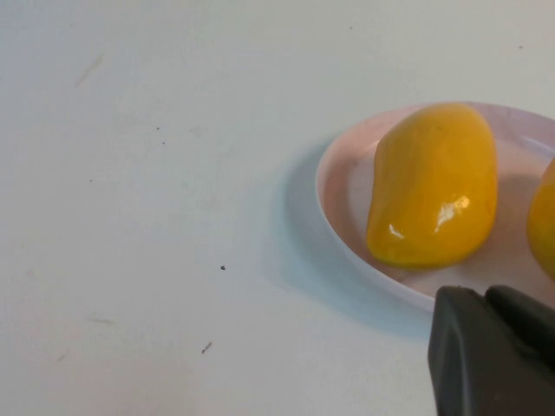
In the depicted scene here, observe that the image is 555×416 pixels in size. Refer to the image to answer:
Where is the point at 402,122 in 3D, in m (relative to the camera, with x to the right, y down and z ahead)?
(0.072, -0.054, 0.295)

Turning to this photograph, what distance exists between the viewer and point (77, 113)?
403 millimetres

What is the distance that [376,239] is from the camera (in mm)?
253

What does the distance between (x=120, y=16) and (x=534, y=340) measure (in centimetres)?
53.6

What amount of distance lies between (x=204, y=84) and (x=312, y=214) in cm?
17.8

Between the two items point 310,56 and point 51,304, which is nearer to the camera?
point 51,304

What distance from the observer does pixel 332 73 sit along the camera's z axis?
44.1 centimetres

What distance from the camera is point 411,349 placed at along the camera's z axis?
0.808 feet

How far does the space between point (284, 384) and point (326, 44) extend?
1.116ft

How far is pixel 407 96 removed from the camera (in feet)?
1.349

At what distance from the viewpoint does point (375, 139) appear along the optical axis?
356 millimetres

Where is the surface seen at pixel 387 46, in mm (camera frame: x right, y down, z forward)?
(101, -156, 474)

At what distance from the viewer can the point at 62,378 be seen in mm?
238

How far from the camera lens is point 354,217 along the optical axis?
30.8cm

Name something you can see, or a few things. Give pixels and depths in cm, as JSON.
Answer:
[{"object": "pink plate", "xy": [334, 185], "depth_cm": 32.4}]

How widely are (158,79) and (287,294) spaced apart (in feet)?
0.826

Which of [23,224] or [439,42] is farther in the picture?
[439,42]

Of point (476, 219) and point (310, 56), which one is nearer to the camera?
point (476, 219)
